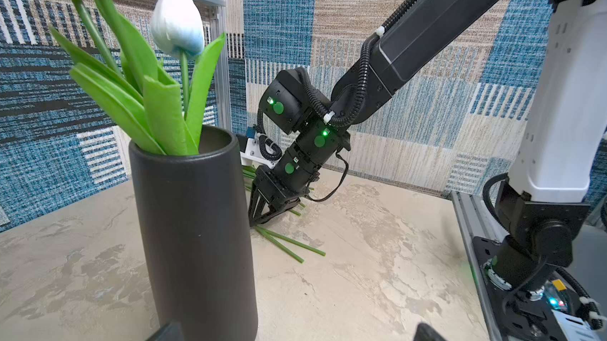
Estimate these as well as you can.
Would turning the camera right reduce the error in centring the flower at (177, 29)?
Answer:
No.
Should someone behind the camera, looking the same way, grab the black vase with their left or right hand if they want to reach across their body?
Answer:
Right.
With a dark bar growing down from the image's top, would the black vase stay uncovered longer than the flower at (177, 29)?
Answer:
Yes.
Which side of the photo is the black vase on, right or left?
Answer:
Left.
